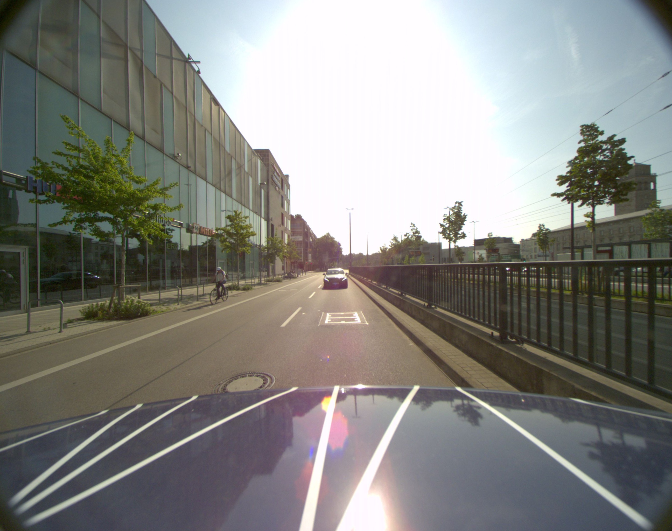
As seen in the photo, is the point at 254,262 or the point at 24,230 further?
the point at 254,262

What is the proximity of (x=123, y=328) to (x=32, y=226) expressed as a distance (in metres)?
8.25

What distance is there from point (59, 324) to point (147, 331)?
3537 mm

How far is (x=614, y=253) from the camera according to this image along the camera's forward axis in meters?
20.1

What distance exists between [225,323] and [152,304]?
274 inches

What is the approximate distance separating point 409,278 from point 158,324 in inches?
323

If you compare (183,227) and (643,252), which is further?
(643,252)

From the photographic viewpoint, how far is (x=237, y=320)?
309 inches

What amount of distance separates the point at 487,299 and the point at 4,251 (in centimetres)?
1417

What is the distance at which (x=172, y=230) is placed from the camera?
18612 mm

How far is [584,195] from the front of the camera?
8.36m

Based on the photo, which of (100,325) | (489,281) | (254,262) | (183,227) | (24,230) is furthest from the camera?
(254,262)

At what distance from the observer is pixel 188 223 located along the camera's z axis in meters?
17.7

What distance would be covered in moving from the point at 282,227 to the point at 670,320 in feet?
153

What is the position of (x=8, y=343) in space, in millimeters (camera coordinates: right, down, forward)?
(-8008, 1839, 5752)

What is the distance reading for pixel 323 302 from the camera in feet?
36.7

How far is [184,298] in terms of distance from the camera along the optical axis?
45.0ft

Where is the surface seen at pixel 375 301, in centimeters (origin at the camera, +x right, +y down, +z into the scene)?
(160, 139, 986)

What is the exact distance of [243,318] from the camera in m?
8.34

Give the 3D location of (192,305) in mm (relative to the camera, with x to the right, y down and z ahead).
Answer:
(-7102, 1812, 11561)

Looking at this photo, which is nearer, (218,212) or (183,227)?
(183,227)

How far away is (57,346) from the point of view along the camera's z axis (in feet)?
18.4

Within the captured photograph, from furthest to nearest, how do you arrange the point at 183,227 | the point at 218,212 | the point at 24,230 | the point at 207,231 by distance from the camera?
the point at 218,212, the point at 207,231, the point at 183,227, the point at 24,230
